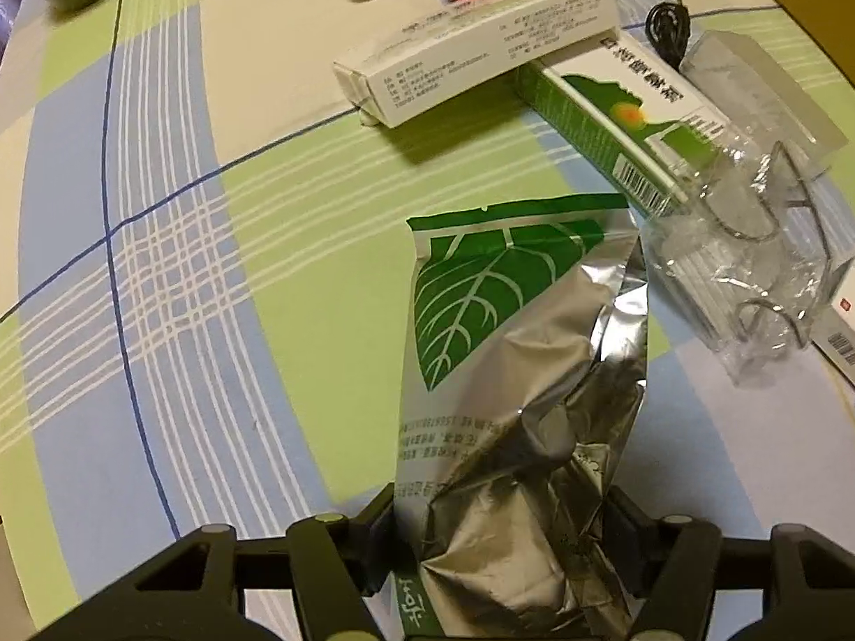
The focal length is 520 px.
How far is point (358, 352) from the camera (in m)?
0.20
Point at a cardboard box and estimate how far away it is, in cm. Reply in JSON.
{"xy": [481, 37], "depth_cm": 17.8}
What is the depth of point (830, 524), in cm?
19.3
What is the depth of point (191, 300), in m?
0.20
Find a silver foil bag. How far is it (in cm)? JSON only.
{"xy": [524, 364], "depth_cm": 11.9}
